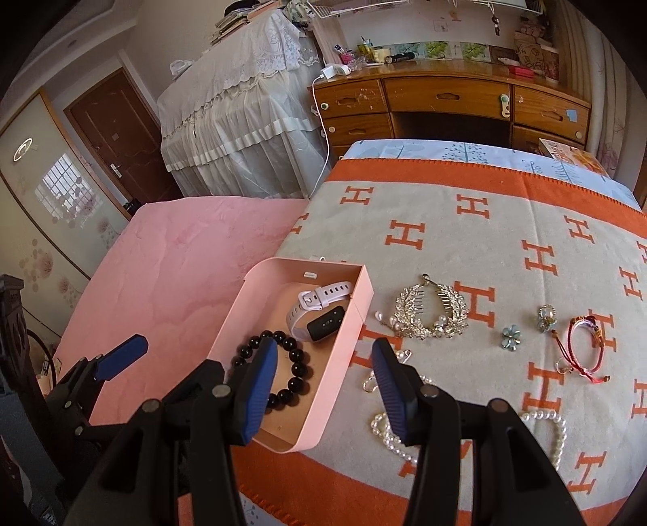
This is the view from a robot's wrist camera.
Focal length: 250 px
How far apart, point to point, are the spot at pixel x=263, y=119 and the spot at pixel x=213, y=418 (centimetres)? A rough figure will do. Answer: 126
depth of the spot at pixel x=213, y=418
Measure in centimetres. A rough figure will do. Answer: 6
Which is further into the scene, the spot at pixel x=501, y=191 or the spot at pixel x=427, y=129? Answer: spot at pixel x=427, y=129
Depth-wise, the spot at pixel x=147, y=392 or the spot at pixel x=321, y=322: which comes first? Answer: spot at pixel x=321, y=322
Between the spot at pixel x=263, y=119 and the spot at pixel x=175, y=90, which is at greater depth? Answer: spot at pixel x=175, y=90
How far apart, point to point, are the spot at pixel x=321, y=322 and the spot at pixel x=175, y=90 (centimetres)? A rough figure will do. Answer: 209
